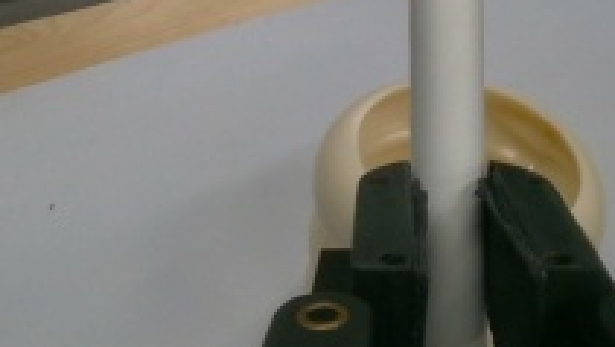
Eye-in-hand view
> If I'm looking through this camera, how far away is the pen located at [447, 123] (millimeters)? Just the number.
96
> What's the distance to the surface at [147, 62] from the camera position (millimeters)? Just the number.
402
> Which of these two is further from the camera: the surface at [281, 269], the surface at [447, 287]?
surface at [281, 269]
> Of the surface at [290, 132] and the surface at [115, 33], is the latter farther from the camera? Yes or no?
yes
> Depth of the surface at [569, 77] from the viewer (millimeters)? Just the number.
423
